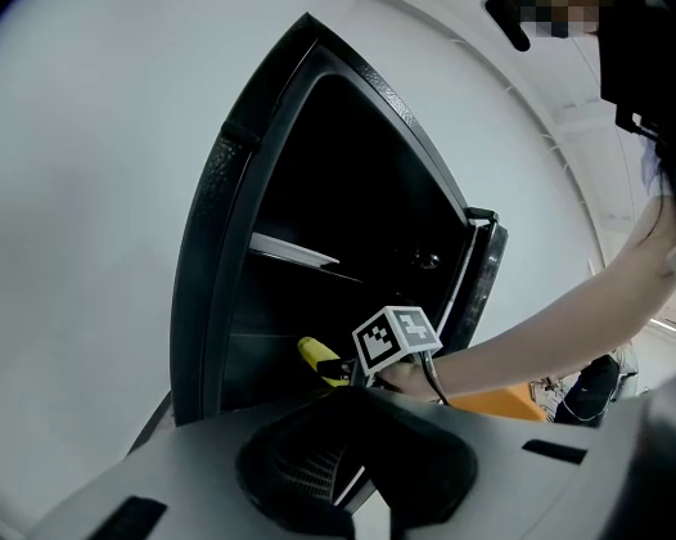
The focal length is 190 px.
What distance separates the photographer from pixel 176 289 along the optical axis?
85 millimetres

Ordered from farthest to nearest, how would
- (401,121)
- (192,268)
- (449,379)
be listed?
1. (449,379)
2. (401,121)
3. (192,268)

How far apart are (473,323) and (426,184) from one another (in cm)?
24.5

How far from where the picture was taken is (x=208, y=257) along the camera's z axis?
0.092 metres

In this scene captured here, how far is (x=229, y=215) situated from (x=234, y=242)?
1.4cm

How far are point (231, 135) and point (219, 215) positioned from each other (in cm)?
4.1

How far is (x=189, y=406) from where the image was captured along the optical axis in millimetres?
96

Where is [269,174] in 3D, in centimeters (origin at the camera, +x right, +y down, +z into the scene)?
(-3.8, -5.3, 10.0)

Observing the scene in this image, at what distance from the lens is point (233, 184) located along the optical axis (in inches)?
3.53

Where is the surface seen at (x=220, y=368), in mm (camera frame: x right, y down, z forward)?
(-77, 62, 106)

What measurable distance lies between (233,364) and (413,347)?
0.428 m

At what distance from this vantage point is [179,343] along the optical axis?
0.293 ft

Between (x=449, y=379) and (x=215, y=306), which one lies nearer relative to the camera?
(x=215, y=306)

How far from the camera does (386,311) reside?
0.231m

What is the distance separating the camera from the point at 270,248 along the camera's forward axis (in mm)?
227

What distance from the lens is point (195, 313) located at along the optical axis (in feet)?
0.304

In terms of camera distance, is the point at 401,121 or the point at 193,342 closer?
the point at 193,342

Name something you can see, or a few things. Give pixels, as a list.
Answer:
- open fridge (320, 257)
- corn (318, 356)
